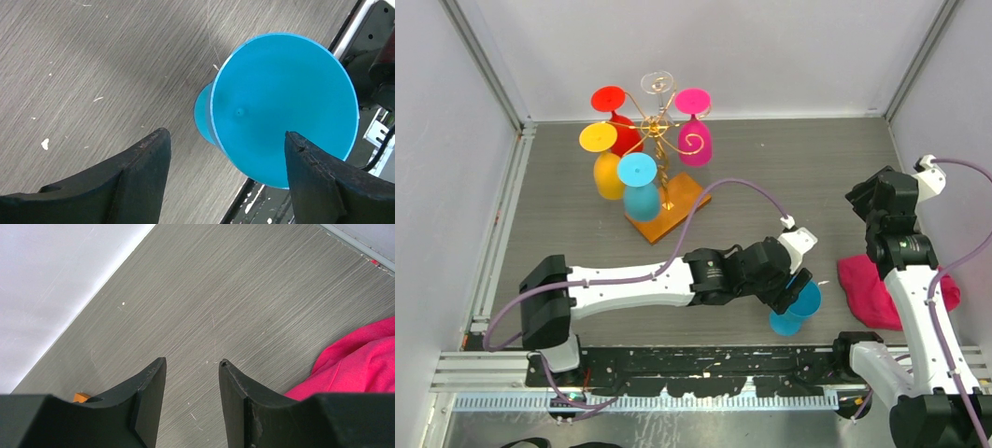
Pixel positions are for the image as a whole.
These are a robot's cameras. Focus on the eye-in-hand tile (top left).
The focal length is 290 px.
depth to pixel (x=10, y=204) - 4.9 cm
pixel (x=256, y=40) distance to camera - 15.2 cm
pixel (x=253, y=20) observed depth - 31.3 cm
camera range to pixel (x=191, y=117) - 30.9 cm
